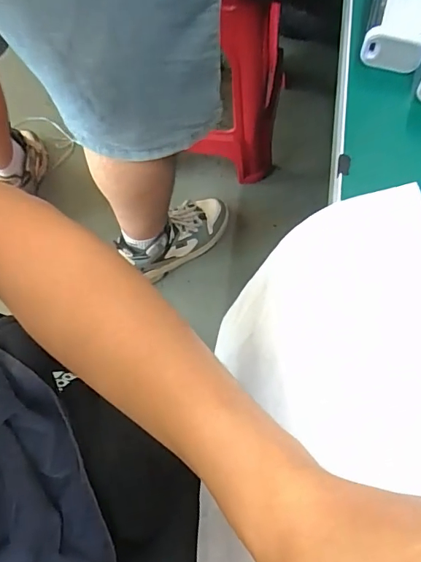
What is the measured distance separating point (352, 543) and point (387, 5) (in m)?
0.32

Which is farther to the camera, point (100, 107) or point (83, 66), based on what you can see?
point (100, 107)

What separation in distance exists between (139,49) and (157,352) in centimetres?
41.1

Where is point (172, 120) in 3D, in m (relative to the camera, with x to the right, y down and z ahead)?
(-0.047, -0.204, 0.614)

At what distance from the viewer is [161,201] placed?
0.77 m

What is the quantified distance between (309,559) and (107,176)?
64.2 cm

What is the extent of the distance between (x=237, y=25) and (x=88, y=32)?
0.46 m

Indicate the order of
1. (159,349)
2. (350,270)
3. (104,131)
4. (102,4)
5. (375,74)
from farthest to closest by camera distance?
1. (104,131)
2. (102,4)
3. (375,74)
4. (350,270)
5. (159,349)

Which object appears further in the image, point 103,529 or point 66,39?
point 66,39

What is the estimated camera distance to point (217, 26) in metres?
0.54

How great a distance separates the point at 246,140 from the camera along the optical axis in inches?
41.03

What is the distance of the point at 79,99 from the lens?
0.53 metres

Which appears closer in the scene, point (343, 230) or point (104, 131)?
point (343, 230)

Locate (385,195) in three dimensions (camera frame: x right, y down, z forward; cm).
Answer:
(10.8, -5.1, 27.9)

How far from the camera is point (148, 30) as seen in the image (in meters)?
0.49

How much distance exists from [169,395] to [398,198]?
7.40 inches

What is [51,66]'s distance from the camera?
485mm

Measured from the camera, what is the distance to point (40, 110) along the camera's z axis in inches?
48.42

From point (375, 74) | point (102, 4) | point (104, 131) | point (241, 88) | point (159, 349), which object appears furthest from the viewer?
point (241, 88)

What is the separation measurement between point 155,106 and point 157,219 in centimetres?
24.5

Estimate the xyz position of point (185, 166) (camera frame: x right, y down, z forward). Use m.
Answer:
(-0.057, -0.271, 1.138)

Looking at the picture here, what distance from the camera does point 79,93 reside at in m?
0.52

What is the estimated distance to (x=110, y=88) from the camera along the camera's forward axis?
0.53 meters
